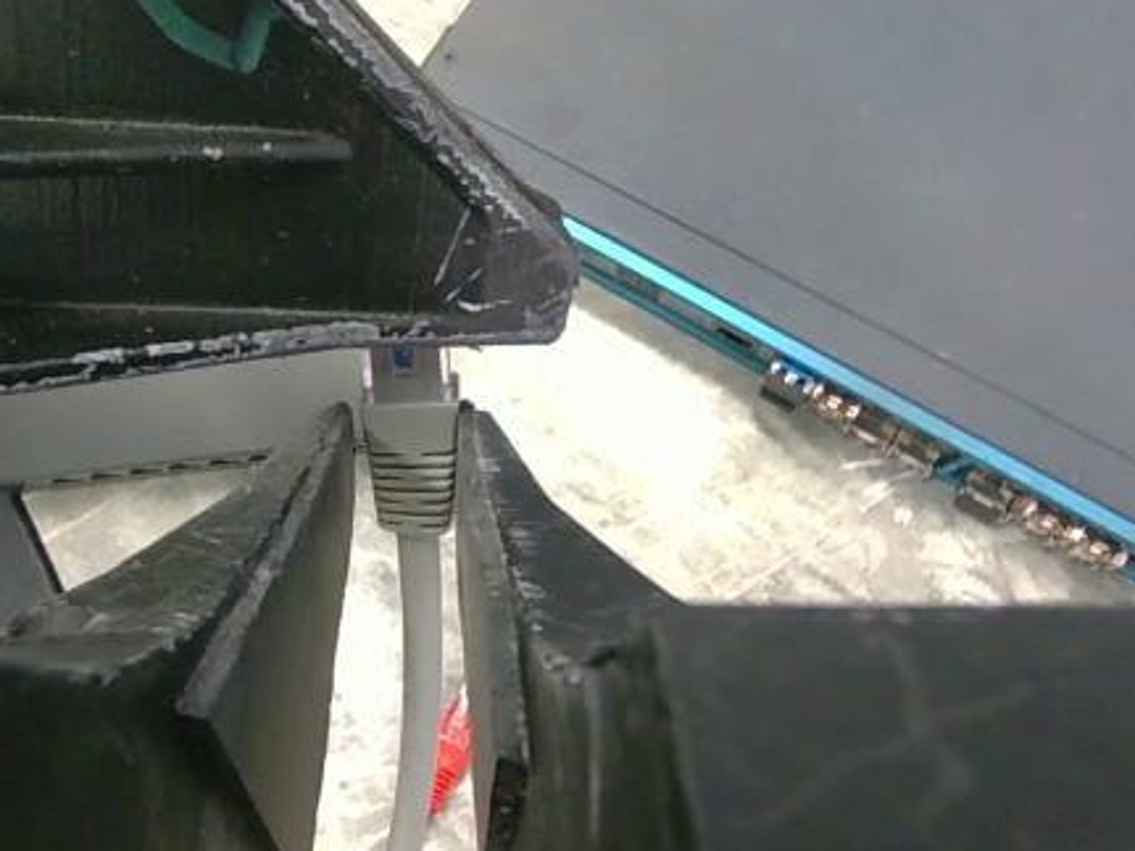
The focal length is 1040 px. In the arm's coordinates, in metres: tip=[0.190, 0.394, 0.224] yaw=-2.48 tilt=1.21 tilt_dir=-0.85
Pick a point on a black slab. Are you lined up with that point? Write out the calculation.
Black slab: pixel (875, 14)
Going straight down, the gripper lands at: (399, 433)
Error right in the picture ≈ 0.121 m
Error up in the picture ≈ 0.170 m
Picture right, in the arm's axes = (cos(yaw), sin(yaw)) = (cos(-2.48), sin(-2.48)) = (-0.789, -0.614)
Picture up, in the arm's axes = (-sin(yaw), cos(yaw)) = (0.614, -0.789)
Move = error right × picture right + error up × picture up = 0.121 × (-0.789, -0.614) + 0.170 × (0.614, -0.789) = (0.009, -0.208) m
Target = tip + move = (0.190, 0.394) + (0.009, -0.208) = (0.199, 0.186) m
Length of the move = √(0.009² + (-0.208)²) = 0.208 m
Lined up (within 0.02 m)? 0.208 ≥ 0.02, so no
